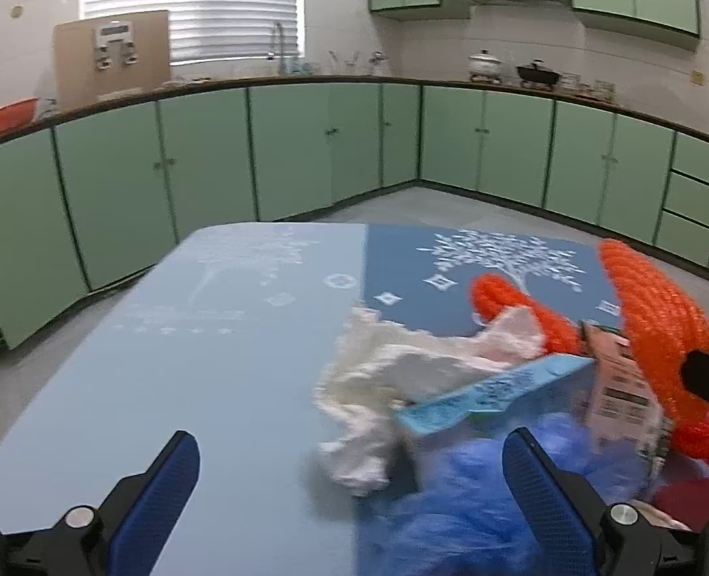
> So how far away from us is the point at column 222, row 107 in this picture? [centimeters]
~152.7 centimeters
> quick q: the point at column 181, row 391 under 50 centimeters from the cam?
yes
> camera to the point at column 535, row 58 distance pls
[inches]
~88.2 inches
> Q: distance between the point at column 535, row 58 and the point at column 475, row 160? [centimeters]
~94.4 centimeters
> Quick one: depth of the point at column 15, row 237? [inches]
~39.5 inches
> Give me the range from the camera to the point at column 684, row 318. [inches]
~5.1 inches
